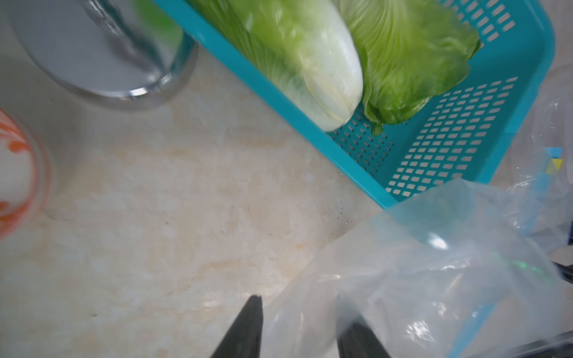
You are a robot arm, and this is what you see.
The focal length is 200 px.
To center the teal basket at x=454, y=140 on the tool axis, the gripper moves 19.3 cm right and 2.9 cm up.
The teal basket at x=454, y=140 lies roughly 26.4 cm from the fingertips.
